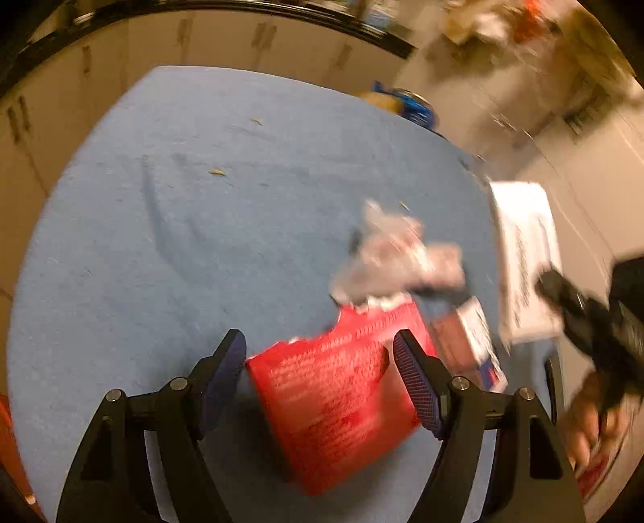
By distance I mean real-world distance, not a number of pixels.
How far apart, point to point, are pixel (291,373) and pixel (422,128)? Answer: Around 467 millimetres.
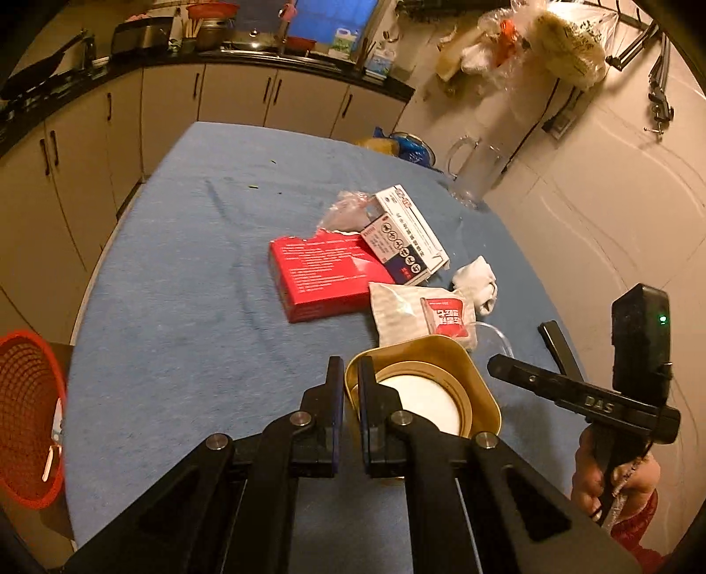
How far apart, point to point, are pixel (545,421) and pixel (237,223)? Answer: Around 435 millimetres.
